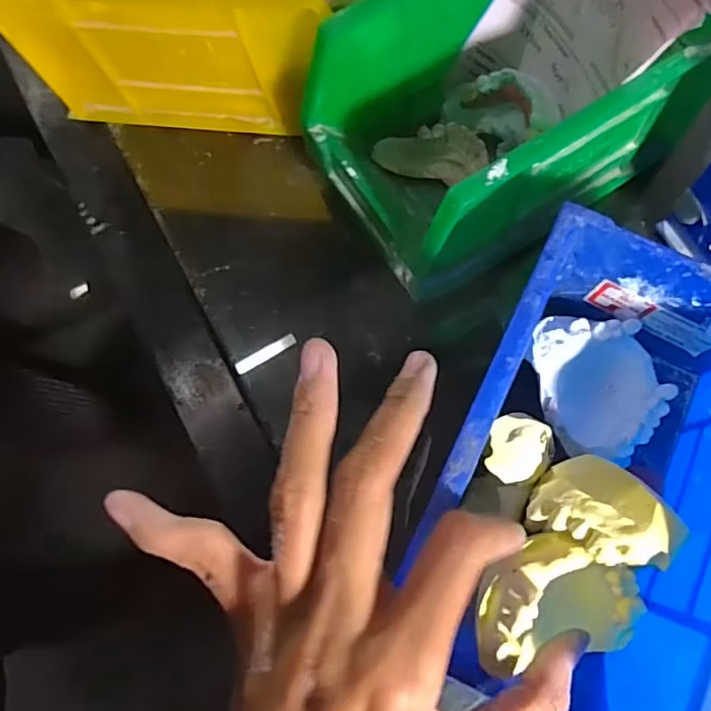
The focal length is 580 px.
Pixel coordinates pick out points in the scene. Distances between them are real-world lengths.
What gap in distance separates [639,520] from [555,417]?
5.8 cm

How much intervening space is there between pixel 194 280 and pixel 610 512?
0.733 feet

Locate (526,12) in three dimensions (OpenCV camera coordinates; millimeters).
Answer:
(83, -163, 263)

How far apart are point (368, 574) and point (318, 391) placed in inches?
2.07

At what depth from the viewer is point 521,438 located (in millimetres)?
207

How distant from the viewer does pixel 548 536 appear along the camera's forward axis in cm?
20.3

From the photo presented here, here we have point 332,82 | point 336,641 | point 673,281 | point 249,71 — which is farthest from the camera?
point 249,71

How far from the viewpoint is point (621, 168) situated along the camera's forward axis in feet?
0.935

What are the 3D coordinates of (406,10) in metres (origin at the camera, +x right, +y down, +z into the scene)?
(0.023, -0.145, 0.238)

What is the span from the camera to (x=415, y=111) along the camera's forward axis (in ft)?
0.972

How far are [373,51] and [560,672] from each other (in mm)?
251

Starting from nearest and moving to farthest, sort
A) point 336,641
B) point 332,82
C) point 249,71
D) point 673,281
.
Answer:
point 336,641 → point 673,281 → point 332,82 → point 249,71

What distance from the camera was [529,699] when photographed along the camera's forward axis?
0.182 m

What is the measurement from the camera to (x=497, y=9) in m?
0.262

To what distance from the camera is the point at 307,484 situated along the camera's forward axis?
165mm

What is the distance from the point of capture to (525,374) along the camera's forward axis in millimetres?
237

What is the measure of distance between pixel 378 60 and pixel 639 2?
0.109 m

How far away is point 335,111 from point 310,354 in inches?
5.79

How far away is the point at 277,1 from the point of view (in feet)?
0.791

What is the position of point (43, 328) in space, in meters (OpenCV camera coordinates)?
(-0.471, -0.043, 0.961)

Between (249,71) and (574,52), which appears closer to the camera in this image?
(574,52)

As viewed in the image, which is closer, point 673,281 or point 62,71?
point 673,281
